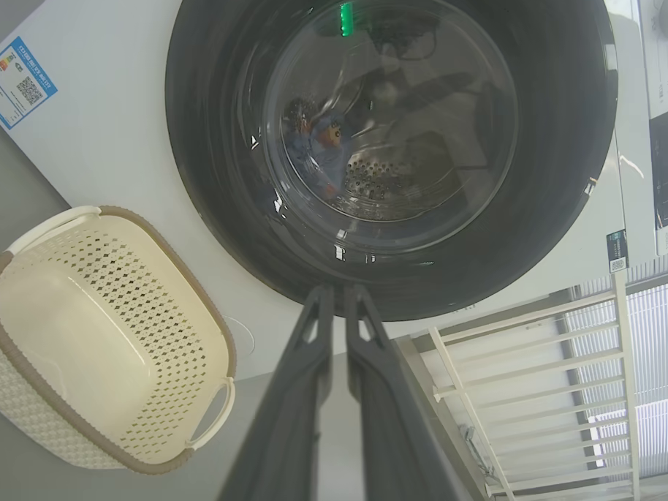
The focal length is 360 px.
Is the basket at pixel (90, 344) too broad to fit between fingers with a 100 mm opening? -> yes
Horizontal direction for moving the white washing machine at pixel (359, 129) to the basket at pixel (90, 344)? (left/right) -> left
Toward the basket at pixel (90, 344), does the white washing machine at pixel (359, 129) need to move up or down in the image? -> down
